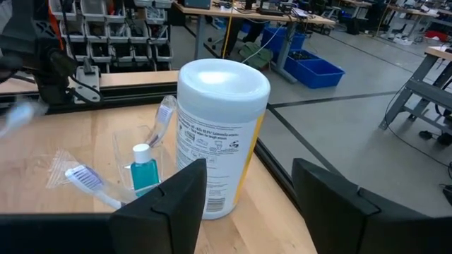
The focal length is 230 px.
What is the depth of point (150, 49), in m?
2.006
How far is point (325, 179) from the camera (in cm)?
8.1
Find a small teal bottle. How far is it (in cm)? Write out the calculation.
Location: (143, 168)
Edges: (131, 171), (156, 167)
Apparent size = √((156 − 131)² + (171 − 167)²) = 25 px
Real size ≈ 3.4 cm
Distance from the camera = focal length × real size ÷ apparent size = 230 × 3.4 ÷ 25 = 31.3 cm
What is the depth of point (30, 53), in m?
0.391
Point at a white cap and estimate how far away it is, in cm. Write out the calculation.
Location: (142, 149)
Edges: (140, 143), (144, 163)
Apparent size = √((144 − 140)² + (163 − 143)²) = 20 px
Real size ≈ 2.7 cm
Distance from the camera = focal length × real size ÷ apparent size = 230 × 2.7 ÷ 20 = 31.1 cm
